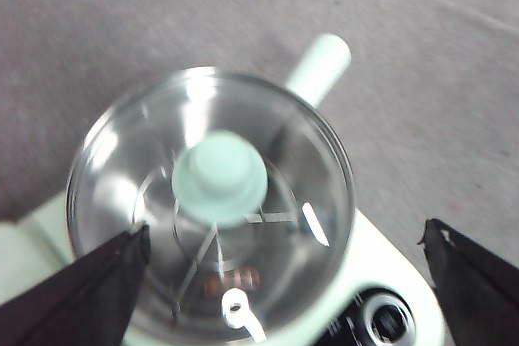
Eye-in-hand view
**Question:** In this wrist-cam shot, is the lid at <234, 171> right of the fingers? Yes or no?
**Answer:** no

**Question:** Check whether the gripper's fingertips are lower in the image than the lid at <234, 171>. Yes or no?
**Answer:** Yes.

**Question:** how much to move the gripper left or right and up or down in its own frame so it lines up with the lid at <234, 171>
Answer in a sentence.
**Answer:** It's 2.7 centimeters left and 2.8 centimeters down in the gripper's frame.

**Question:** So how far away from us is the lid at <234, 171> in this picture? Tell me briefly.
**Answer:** Looks like 22.2 centimeters.

